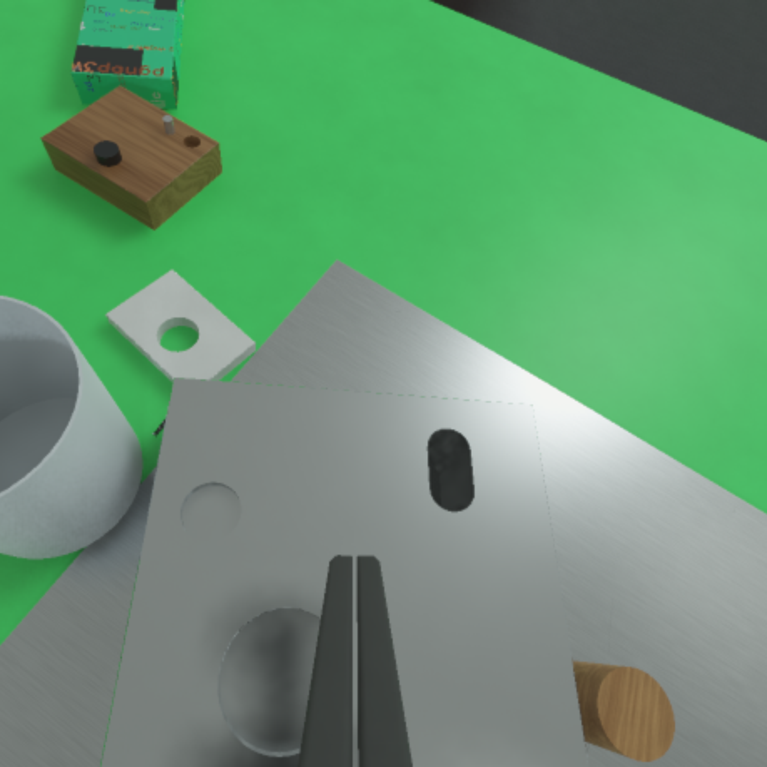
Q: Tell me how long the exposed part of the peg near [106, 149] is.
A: 0.7 cm
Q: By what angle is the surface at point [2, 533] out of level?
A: 90°
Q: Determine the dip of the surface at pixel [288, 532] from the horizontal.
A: 0°
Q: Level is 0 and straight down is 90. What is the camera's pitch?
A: 61°
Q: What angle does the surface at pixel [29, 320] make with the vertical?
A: 0°
